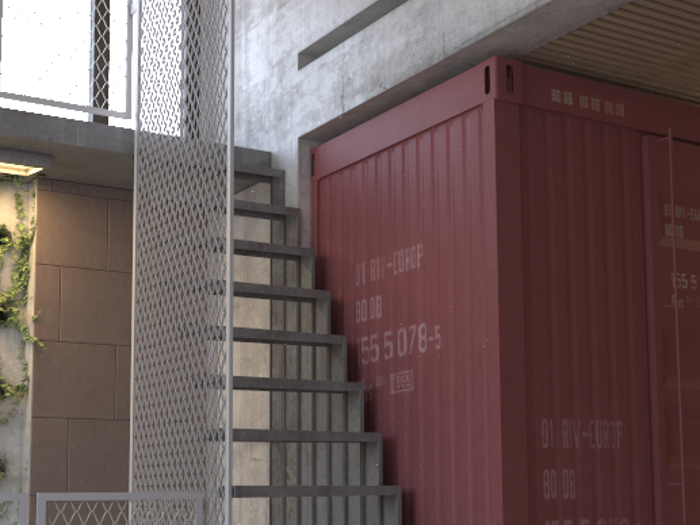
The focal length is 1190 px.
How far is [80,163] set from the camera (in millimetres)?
7628

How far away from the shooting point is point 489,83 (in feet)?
21.0

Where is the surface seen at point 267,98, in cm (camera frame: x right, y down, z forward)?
(-55, -109, 810)

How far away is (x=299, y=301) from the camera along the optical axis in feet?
23.7

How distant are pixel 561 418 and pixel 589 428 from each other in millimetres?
199

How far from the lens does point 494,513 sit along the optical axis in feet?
18.8

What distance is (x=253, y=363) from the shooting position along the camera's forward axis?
7906 mm

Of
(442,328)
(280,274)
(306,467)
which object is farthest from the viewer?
(280,274)

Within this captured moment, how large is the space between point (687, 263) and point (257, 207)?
8.54ft

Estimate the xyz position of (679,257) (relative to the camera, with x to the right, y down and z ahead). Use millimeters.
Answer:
(1827, -24, 6567)

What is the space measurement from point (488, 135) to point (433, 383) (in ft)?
4.36

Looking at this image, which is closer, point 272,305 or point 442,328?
point 442,328

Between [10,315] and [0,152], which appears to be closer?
[0,152]

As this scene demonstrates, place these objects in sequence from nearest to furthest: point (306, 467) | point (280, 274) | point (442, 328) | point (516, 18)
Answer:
point (516, 18)
point (442, 328)
point (306, 467)
point (280, 274)

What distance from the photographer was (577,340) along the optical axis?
6.13m

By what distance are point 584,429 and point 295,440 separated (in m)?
1.51

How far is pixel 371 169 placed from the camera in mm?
7068

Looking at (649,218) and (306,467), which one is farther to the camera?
(306,467)

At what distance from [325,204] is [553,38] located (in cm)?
202

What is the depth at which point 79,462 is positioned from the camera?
7747 millimetres

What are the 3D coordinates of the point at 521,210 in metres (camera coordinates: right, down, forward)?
(0.88, -0.26, 6.08)

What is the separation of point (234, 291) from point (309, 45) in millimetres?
1722

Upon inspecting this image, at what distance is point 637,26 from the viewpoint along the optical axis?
5.90 meters
